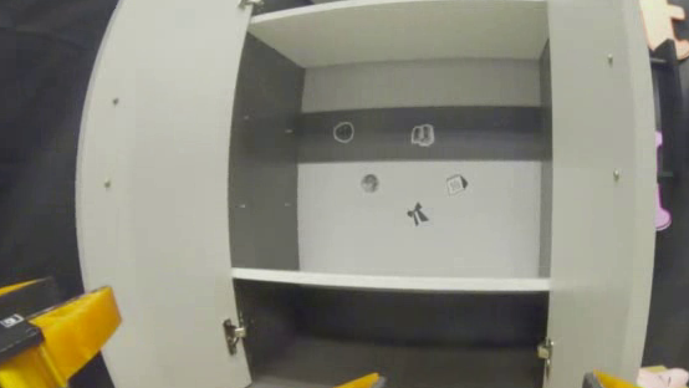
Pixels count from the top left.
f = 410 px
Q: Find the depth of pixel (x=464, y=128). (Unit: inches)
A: 28.5 inches.
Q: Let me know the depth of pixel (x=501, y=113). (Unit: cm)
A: 70.0 centimeters.
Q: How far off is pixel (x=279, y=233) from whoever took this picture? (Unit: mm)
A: 759 millimeters.
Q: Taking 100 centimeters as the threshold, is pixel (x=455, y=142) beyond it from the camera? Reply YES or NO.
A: NO.
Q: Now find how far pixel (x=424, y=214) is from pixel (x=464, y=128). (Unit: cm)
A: 20.2 centimeters.
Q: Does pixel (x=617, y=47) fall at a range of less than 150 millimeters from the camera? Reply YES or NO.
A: NO.
